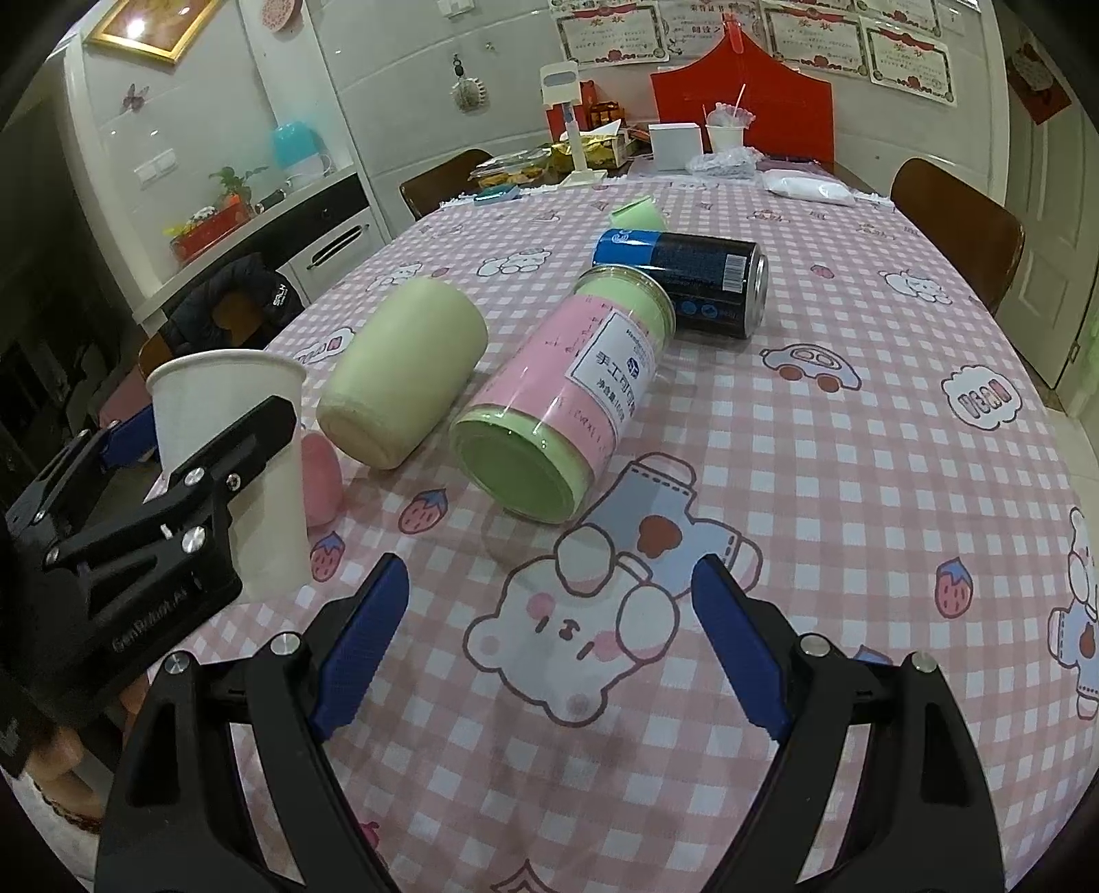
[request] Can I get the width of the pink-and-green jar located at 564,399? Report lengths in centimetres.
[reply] 5.9 centimetres
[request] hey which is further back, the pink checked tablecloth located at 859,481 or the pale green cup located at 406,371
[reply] The pale green cup sits farther back.
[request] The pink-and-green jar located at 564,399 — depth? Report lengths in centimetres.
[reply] The depth is 16.5 centimetres.
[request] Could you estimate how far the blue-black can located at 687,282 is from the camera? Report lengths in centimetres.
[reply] The depth is 23.6 centimetres.
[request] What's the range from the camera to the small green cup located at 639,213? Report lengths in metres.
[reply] Approximately 0.329 metres.
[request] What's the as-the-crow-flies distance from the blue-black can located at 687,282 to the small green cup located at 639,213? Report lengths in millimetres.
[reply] About 142 millimetres.
